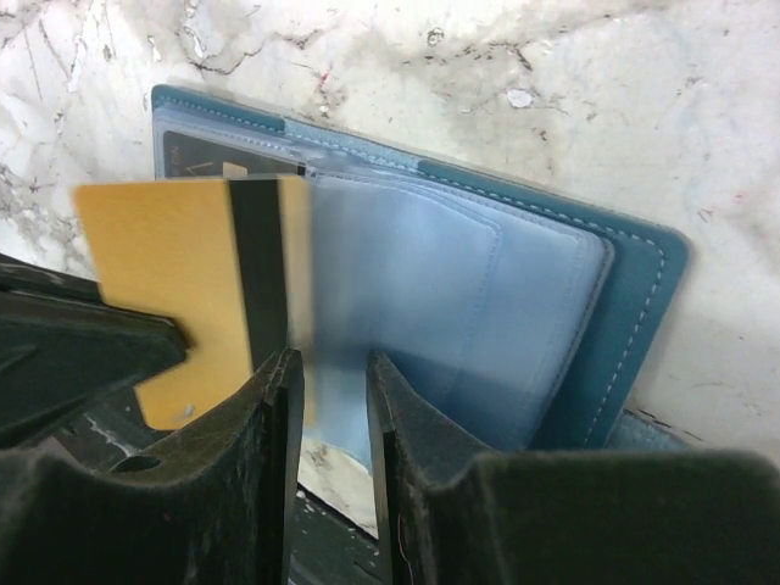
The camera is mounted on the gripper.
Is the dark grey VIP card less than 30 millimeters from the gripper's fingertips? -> nope
